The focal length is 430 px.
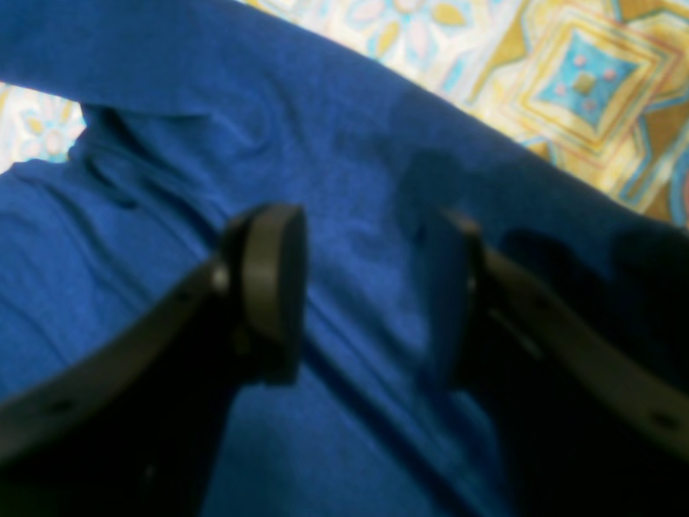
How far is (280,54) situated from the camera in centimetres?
22.6

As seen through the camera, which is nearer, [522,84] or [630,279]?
[630,279]

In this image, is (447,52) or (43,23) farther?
(43,23)

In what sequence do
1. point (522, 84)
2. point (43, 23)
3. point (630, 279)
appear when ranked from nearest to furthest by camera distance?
point (630, 279), point (522, 84), point (43, 23)

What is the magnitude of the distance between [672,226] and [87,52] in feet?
1.101

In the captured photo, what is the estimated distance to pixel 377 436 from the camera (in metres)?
0.210

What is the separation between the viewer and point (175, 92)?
25.2 centimetres

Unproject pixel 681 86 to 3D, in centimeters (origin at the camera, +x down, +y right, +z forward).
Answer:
(-6.7, 13.2, 16.1)

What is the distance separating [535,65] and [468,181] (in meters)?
0.056

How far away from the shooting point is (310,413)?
8.78 inches

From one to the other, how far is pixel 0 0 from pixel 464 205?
0.360 meters

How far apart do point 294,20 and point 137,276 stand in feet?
0.573

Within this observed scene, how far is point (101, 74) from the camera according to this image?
27.2 cm

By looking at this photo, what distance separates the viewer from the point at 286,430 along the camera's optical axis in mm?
229

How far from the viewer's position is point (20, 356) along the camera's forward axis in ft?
1.006

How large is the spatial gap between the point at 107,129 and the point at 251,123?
0.101 meters

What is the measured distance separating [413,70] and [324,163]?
0.061m

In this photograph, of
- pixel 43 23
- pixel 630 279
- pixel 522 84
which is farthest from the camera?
pixel 43 23

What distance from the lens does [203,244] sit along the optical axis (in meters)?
0.241

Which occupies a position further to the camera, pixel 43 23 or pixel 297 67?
pixel 43 23

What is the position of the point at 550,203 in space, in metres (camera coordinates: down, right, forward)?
(-0.021, 0.078, 0.160)

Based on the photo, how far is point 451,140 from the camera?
7.58 inches

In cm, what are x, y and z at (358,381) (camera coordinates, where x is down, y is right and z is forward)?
(6.1, 0.7, 21.2)
